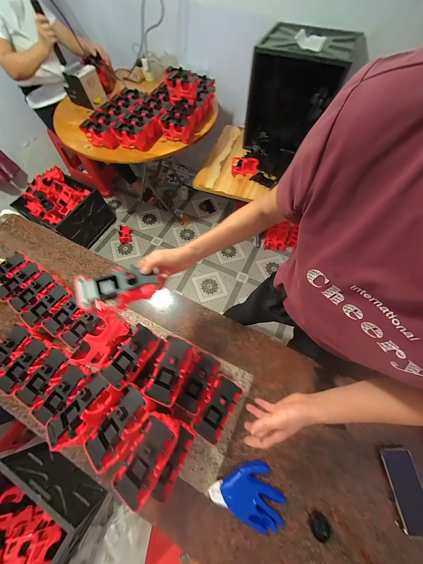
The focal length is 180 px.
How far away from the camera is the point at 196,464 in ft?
1.681

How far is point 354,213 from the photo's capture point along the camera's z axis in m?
0.175

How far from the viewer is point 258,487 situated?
475mm

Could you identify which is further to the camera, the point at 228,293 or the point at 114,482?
the point at 228,293

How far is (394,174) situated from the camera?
0.142m

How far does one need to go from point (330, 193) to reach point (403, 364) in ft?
0.719

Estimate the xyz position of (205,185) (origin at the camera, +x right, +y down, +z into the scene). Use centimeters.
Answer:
(-3.5, -58.0, 107.8)

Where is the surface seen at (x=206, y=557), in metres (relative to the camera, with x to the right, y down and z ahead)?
(-0.012, 0.672, 0.436)

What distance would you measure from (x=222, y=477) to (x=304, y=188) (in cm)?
71.8

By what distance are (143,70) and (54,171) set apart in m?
0.926

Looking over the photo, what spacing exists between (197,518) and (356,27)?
6.920ft

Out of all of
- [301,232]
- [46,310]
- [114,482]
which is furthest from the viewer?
[46,310]

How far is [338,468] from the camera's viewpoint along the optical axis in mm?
504

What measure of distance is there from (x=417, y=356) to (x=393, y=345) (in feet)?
0.068

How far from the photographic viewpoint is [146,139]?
0.920m

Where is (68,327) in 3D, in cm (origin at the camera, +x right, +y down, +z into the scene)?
(-46.8, 14.7, 58.3)

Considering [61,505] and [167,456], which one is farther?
[61,505]

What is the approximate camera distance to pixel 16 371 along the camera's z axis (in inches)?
21.10

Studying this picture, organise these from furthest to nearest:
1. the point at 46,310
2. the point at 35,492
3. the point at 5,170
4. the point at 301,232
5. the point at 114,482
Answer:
1. the point at 5,170
2. the point at 35,492
3. the point at 46,310
4. the point at 114,482
5. the point at 301,232

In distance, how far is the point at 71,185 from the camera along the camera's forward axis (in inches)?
55.08

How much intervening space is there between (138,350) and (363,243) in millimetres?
494

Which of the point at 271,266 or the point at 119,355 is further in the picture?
the point at 271,266

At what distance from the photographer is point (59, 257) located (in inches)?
30.49
